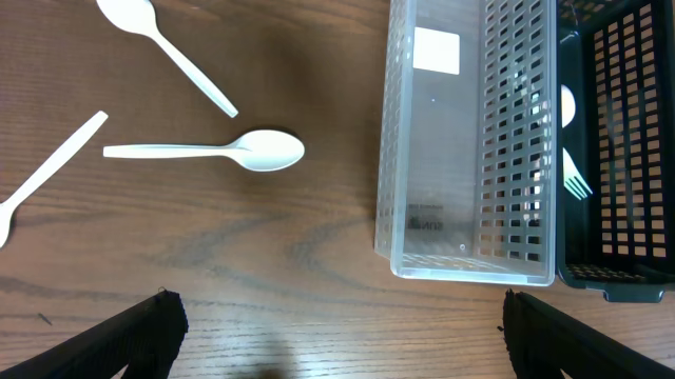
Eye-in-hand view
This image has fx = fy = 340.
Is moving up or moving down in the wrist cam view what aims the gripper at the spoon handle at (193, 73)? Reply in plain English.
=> To face the spoon handle at (193, 73) head-on, the arm should shift in its camera frame up.
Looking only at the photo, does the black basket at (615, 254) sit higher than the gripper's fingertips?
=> Yes.
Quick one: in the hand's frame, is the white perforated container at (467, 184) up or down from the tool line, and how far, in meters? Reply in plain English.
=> The up/down offset of the white perforated container at (467, 184) from the tool axis, in the gripper's own frame, is 0.076m down.
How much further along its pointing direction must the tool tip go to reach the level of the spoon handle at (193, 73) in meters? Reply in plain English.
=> The along-axis distance from the fingertips to the spoon handle at (193, 73) works out to 0.249m.
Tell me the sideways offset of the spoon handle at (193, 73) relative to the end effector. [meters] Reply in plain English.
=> The left/right gap between the gripper fingers and the spoon handle at (193, 73) measures 0.131m left.
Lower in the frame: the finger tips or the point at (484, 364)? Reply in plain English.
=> The point at (484, 364) is lower in the frame.
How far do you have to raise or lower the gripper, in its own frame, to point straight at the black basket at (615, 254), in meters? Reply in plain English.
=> The gripper's vertical error to the black basket at (615, 254), expressed in its own frame, is 0.130m down.
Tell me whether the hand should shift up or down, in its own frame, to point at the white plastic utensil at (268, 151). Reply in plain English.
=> In the gripper's own frame, pointing straight at the white plastic utensil at (268, 151) requires the gripper to move down.
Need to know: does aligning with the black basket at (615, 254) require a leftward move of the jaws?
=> no
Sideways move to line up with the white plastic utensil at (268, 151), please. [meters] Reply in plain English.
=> The TCP must translate sideways to align with the white plastic utensil at (268, 151), by 0.064m left.
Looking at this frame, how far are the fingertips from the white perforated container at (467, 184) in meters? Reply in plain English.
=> Distance from the fingertips to the white perforated container at (467, 184): 0.286m.
